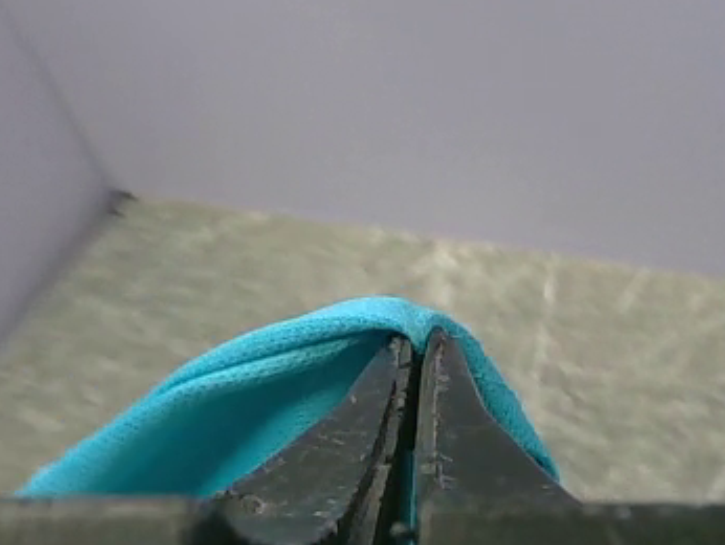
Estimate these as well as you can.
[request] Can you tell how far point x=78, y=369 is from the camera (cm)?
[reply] 87.3
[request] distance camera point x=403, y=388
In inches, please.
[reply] 4.5
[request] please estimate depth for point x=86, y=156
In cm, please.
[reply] 104.2
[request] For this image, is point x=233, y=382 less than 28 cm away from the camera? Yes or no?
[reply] Yes
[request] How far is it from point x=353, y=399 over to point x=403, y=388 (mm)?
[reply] 8
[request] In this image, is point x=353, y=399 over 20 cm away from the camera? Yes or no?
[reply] No
